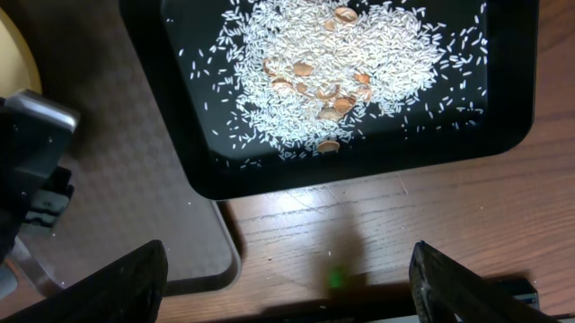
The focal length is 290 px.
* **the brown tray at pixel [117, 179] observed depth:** 0.32 m
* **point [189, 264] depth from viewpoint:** 0.35 m
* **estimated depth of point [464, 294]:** 0.07 m
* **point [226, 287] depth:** 0.34 m
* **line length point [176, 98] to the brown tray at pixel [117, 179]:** 0.13 m
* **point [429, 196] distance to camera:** 0.28 m
